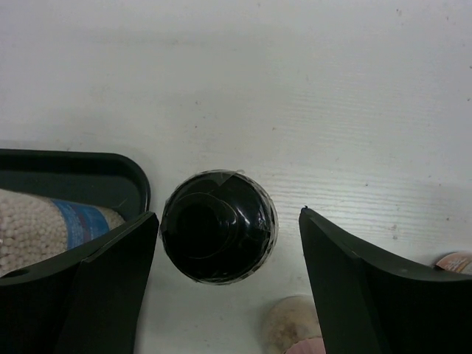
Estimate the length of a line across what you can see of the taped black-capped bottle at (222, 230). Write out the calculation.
Actual span ≈ 5.0 cm
Opposite edges: (173, 193), (264, 261)
Span in the image = √((264 - 173)² + (261 - 193)²) = 114 px
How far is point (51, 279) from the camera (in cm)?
6.7
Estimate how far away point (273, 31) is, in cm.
28.1
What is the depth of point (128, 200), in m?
0.26
